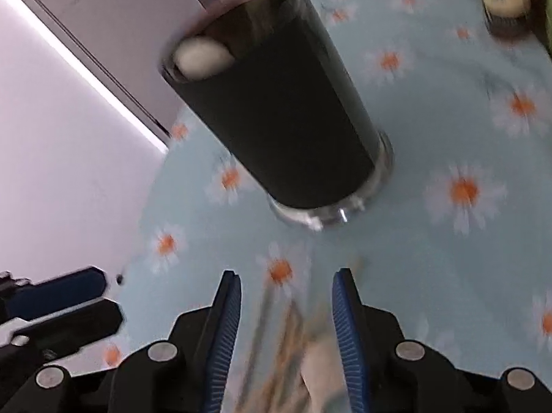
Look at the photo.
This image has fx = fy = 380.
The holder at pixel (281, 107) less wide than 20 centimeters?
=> Yes.
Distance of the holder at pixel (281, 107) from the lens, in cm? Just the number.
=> 22.0
